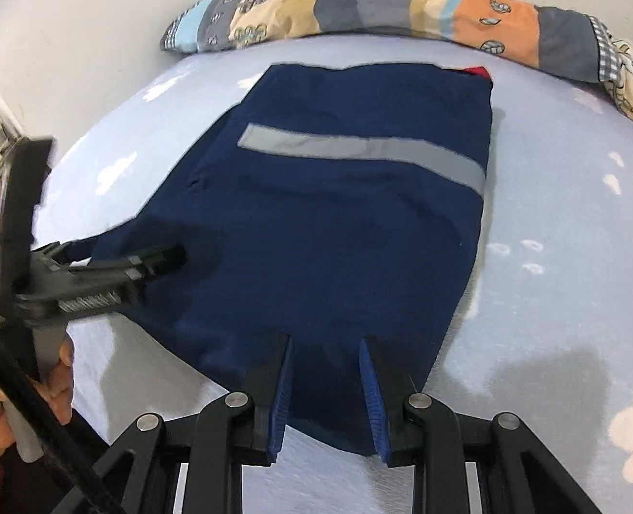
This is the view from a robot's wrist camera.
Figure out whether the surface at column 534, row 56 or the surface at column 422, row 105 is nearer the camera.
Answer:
The surface at column 422, row 105 is in front.
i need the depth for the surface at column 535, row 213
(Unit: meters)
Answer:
0.203 metres.
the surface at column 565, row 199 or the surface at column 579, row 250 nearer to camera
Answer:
The surface at column 579, row 250 is closer to the camera.
